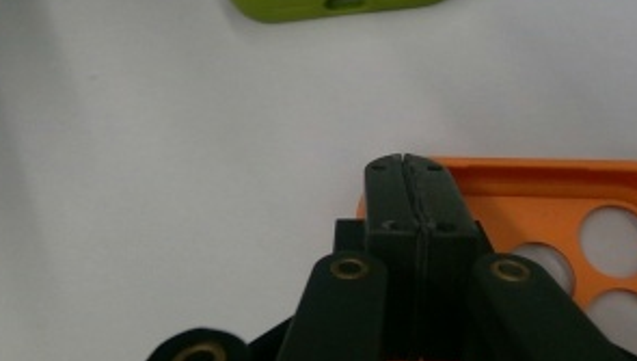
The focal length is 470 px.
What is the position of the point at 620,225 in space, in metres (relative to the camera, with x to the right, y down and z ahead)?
(0.068, 0.010, 0.101)

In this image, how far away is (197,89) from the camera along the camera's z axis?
0.144m

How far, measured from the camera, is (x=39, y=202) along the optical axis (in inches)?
5.69

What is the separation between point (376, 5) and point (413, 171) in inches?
2.62

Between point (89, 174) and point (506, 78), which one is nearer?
point (506, 78)

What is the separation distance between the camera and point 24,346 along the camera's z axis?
0.132m

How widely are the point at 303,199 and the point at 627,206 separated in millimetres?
79

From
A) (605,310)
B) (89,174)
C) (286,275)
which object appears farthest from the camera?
(89,174)

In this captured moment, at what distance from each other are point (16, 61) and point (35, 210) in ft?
0.182

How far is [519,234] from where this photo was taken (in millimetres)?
94

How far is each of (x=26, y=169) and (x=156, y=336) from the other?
68 mm

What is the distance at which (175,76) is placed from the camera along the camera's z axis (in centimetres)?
14.7

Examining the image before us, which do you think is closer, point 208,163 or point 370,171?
point 370,171

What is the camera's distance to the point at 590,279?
0.099 m

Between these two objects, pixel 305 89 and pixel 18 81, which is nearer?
pixel 305 89

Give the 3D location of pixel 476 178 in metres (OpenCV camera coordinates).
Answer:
(0.033, 0.000, 0.097)

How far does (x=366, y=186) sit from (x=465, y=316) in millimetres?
29

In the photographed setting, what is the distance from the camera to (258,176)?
0.429 ft

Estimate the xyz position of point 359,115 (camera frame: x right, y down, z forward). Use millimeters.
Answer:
(12, -18, 129)

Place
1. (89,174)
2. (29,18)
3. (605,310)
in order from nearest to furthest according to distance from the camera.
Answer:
1. (605,310)
2. (89,174)
3. (29,18)

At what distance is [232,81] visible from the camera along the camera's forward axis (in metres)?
0.142

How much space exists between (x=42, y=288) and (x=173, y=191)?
44 millimetres

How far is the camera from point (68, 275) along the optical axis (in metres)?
0.135
